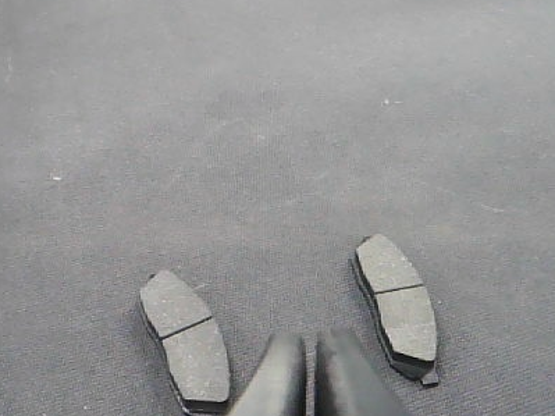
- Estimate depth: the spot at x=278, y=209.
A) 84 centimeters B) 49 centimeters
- B) 49 centimeters
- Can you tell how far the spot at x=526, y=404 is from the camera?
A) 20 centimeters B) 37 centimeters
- B) 37 centimeters
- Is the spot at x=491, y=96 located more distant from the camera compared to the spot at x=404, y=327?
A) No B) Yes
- B) Yes
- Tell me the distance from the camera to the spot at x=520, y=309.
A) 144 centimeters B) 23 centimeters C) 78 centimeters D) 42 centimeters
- D) 42 centimeters
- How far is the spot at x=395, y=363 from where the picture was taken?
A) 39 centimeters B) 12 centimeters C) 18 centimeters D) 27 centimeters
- A) 39 centimeters
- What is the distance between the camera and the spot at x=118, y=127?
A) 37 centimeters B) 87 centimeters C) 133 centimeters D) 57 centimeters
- D) 57 centimeters
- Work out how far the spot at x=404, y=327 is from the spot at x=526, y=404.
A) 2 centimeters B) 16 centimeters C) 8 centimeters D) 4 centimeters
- C) 8 centimeters
